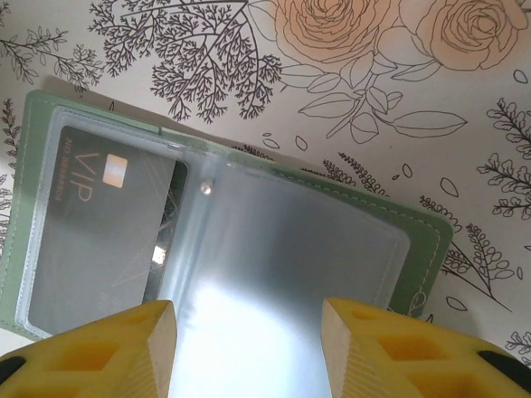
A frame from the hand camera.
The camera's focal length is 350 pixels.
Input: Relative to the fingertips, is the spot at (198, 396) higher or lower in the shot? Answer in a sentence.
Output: The spot at (198, 396) is lower in the shot.
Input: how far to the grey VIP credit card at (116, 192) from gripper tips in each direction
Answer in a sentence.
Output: To bring the fingertips to the grey VIP credit card at (116, 192), the gripper must move 5.2 cm left, 0.8 cm up and 5.6 cm forward.
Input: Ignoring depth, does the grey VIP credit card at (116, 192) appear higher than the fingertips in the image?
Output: Yes.
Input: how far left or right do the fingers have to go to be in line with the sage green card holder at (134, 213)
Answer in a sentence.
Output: Measured sideways from the fingers, the position of the sage green card holder at (134, 213) is 4.4 cm left.
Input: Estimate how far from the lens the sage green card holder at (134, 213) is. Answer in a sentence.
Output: From the lens, the sage green card holder at (134, 213) is about 13.8 cm away.
